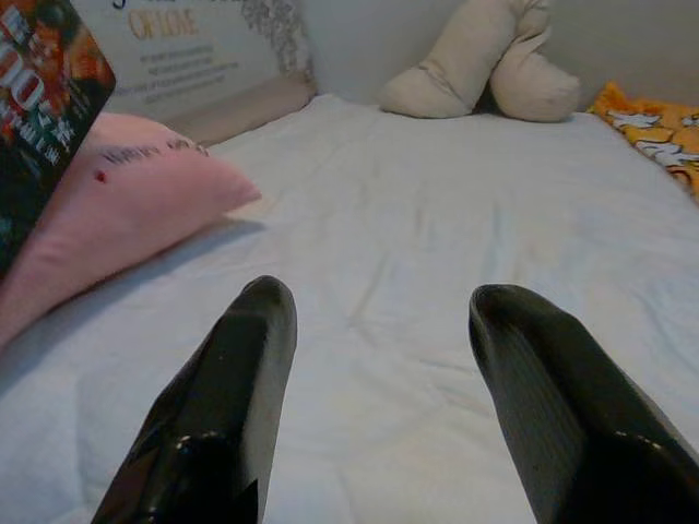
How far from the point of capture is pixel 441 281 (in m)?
0.407

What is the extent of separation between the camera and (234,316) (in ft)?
0.254

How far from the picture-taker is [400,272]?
41.8cm

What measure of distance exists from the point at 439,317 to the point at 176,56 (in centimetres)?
68.3

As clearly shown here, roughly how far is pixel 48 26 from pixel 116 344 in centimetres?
21.6

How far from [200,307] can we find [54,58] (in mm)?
199

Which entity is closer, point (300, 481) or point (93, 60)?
point (300, 481)

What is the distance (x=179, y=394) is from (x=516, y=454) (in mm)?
62

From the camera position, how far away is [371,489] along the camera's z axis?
235 millimetres

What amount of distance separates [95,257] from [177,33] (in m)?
0.605

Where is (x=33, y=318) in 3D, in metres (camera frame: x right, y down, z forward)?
(-0.209, 0.040, 0.291)

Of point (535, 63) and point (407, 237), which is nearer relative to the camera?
point (407, 237)

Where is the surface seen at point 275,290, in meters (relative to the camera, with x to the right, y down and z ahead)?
(-0.015, 0.007, 0.093)

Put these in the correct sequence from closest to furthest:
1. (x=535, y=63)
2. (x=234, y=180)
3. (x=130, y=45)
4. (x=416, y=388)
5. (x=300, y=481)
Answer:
(x=300, y=481)
(x=416, y=388)
(x=234, y=180)
(x=130, y=45)
(x=535, y=63)

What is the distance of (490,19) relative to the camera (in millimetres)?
984

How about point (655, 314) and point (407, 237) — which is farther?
point (407, 237)

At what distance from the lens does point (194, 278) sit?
0.394 m

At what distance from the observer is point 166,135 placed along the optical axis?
16.09 inches

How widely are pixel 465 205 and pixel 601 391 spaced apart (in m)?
0.526

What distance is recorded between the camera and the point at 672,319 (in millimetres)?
361

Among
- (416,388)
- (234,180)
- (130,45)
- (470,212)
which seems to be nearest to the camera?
(416,388)

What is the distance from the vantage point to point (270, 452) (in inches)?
2.97

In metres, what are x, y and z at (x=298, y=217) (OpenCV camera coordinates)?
(-0.060, -0.047, 0.523)
